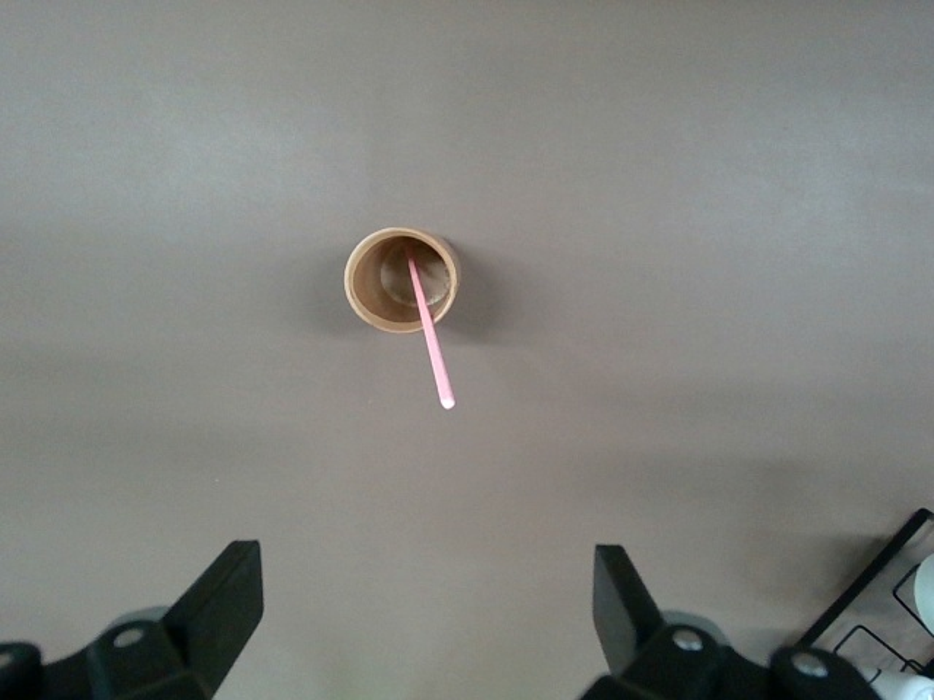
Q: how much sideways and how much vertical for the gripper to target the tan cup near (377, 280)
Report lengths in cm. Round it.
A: left by 7; up by 8
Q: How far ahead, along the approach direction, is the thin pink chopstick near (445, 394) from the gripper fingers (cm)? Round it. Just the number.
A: 19
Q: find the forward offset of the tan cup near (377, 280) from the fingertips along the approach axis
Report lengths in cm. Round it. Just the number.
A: 36
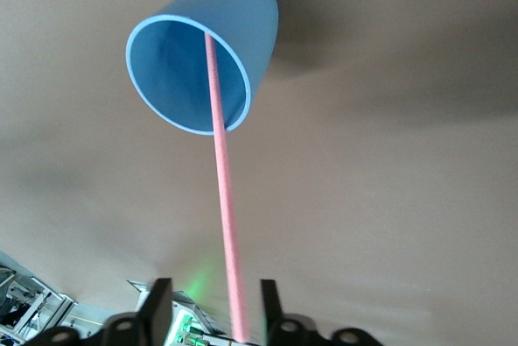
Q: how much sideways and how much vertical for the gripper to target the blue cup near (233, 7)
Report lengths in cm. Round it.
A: right by 1; up by 15
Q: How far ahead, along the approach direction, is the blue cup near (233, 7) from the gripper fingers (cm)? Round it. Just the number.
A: 4
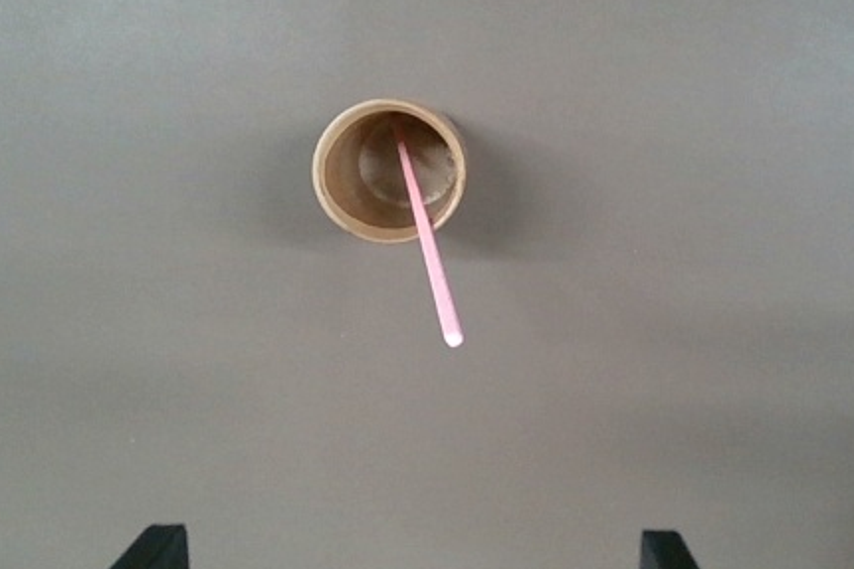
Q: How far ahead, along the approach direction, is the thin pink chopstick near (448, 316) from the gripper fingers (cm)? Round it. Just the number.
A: 20
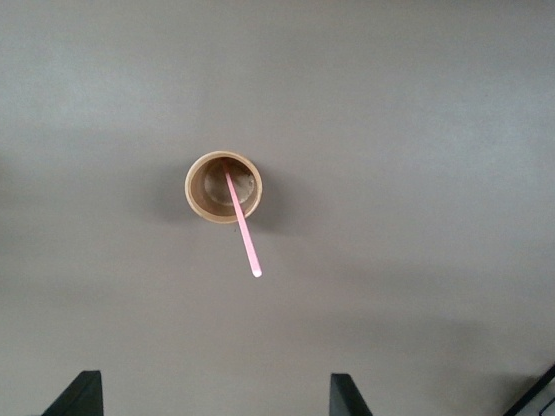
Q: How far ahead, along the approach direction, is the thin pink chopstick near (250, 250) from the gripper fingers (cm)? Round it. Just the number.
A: 21
